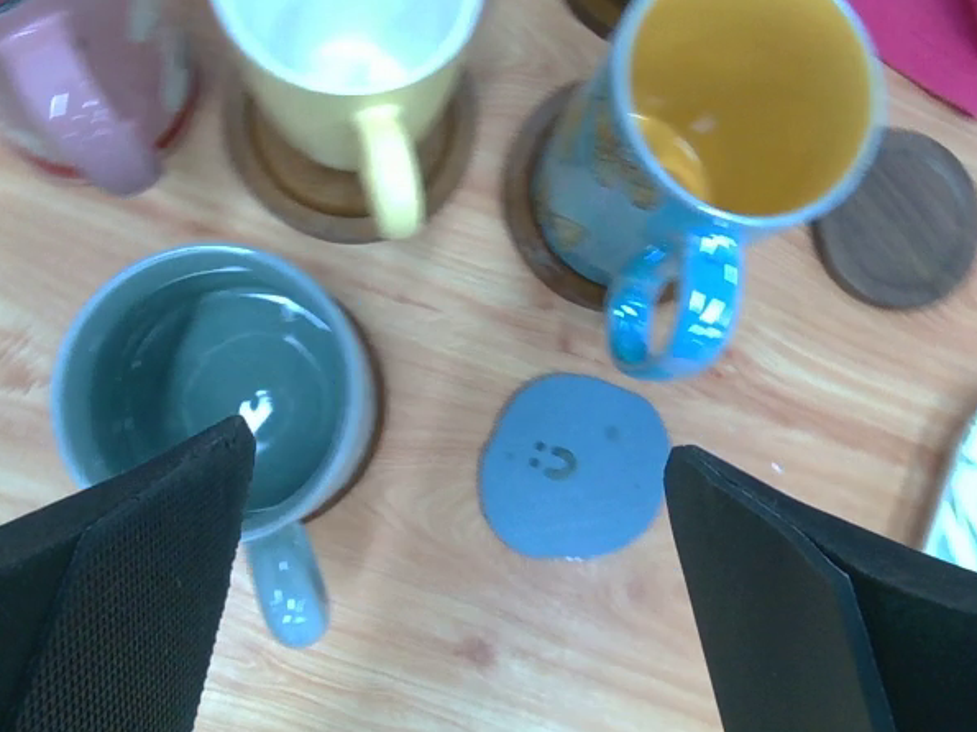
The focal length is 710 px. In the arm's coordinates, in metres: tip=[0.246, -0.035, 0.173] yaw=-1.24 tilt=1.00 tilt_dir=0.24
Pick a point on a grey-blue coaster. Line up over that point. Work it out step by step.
Grey-blue coaster: at (573, 460)
Spot straight below the gripper: (413, 450)
Offset right in the image ≈ 0.072 m
Offset up in the image ≈ -0.003 m
Image right, in the arm's axes = (cos(yaw), sin(yaw)) = (cos(-1.24), sin(-1.24)) = (0.325, -0.946)
Image up, in the arm's axes = (-sin(yaw), cos(yaw)) = (0.946, 0.325)
Move = offset right · image right + offset up · image up = 0.072 · (0.325, -0.946) + (-0.003) · (0.946, 0.325) = (0.021, -0.069) m
Target = tip + move = (0.246, -0.035) + (0.021, -0.069) = (0.267, -0.104) m
Distance to move = √(0.021² + (-0.069)²) = 0.072 m
Already lined up (within 0.02 m)? 0.072 ≥ 0.02, so no
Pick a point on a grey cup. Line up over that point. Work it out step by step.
Grey cup: at (210, 337)
Spot straight below the gripper: (413, 450)
Offset right in the image ≈ -0.086 m
Offset up in the image ≈ 0.044 m
Image right, in the arm's axes = (cos(yaw), sin(yaw)) = (cos(-1.24), sin(-1.24)) = (0.325, -0.946)
Image up, in the arm's axes = (-sin(yaw), cos(yaw)) = (0.946, 0.325)
Move = offset right · image right + offset up · image up = -0.086 · (0.325, -0.946) + 0.044 · (0.946, 0.325) = (0.014, 0.096) m
Target = tip + move = (0.246, -0.035) + (0.014, 0.096) = (0.260, 0.061) m
Distance to move = √(0.014² + 0.096²) = 0.097 m
Already lined up (within 0.02 m)? 0.097 ≥ 0.02, so no
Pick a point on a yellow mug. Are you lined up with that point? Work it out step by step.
Yellow mug: at (350, 33)
Spot straight below the gripper: (413, 450)
Offset right in the image ≈ -0.032 m
Offset up in the image ≈ 0.164 m
Image right, in the arm's axes = (cos(yaw), sin(yaw)) = (cos(-1.24), sin(-1.24)) = (0.325, -0.946)
Image up, in the arm's axes = (-sin(yaw), cos(yaw)) = (0.946, 0.325)
Move = offset right · image right + offset up · image up = -0.032 · (0.325, -0.946) + 0.164 · (0.946, 0.325) = (0.145, 0.084) m
Target = tip + move = (0.246, -0.035) + (0.145, 0.084) = (0.391, 0.049) m
Distance to move = √(0.145² + 0.084²) = 0.168 m
Lined up (within 0.02 m)? 0.168 ≥ 0.02, so no
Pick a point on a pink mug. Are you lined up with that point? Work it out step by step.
Pink mug: at (46, 38)
Spot straight below the gripper: (413, 450)
Offset right in the image ≈ -0.111 m
Offset up in the image ≈ 0.110 m
Image right, in the arm's axes = (cos(yaw), sin(yaw)) = (cos(-1.24), sin(-1.24)) = (0.325, -0.946)
Image up, in the arm's axes = (-sin(yaw), cos(yaw)) = (0.946, 0.325)
Move = offset right · image right + offset up · image up = -0.111 · (0.325, -0.946) + 0.110 · (0.946, 0.325) = (0.068, 0.141) m
Target = tip + move = (0.246, -0.035) + (0.068, 0.141) = (0.314, 0.106) m
Distance to move = √(0.068² + 0.141²) = 0.157 m
Lined up (within 0.02 m)? 0.157 ≥ 0.02, so no
